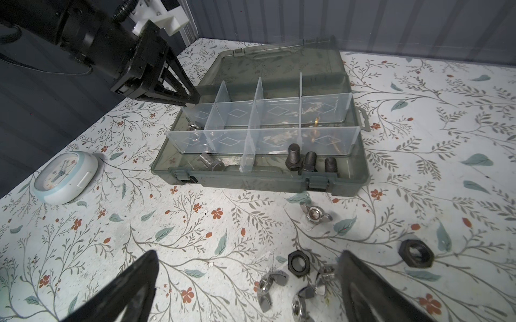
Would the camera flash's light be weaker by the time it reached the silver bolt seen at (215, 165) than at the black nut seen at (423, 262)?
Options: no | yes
yes
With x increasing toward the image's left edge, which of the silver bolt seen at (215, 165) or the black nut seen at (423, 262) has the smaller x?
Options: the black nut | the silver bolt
the black nut
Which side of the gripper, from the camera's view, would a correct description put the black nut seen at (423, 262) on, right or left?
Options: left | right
right
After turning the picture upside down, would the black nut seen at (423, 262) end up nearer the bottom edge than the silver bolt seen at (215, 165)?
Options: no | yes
no
